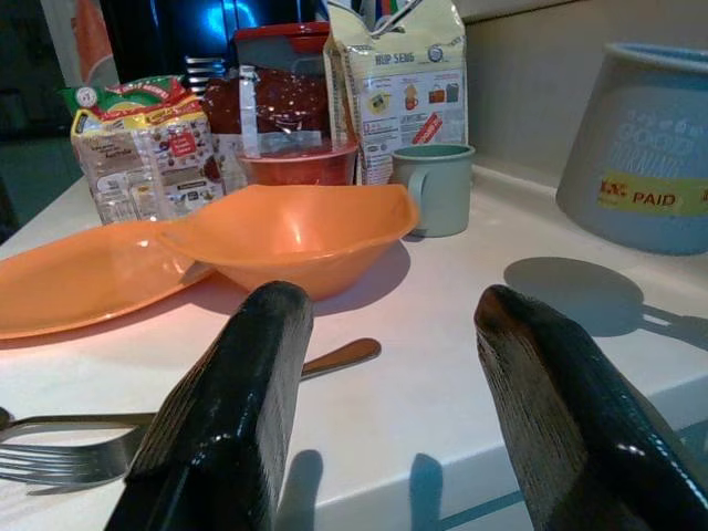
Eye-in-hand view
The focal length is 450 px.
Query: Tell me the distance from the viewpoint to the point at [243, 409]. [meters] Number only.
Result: 0.061
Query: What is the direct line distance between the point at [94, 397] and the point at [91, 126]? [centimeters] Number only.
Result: 34.5
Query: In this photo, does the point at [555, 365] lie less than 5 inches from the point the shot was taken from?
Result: yes
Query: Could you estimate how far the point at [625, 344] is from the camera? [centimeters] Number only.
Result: 26.1
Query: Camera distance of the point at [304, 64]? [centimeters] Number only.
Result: 56.0
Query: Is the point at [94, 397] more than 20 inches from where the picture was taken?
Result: no
